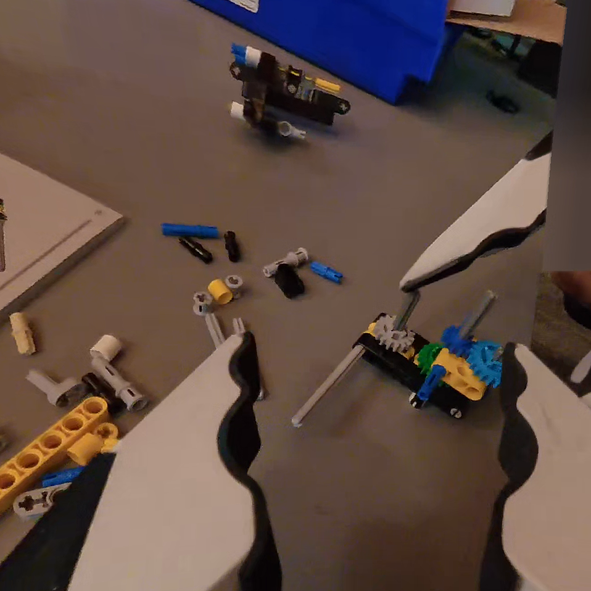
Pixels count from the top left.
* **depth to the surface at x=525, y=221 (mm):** 174
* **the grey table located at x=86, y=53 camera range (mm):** 342
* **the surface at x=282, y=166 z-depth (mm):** 312
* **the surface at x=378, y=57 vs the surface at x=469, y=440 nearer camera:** surface at x=469, y=440
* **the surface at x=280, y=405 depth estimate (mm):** 197
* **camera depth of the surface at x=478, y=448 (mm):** 198
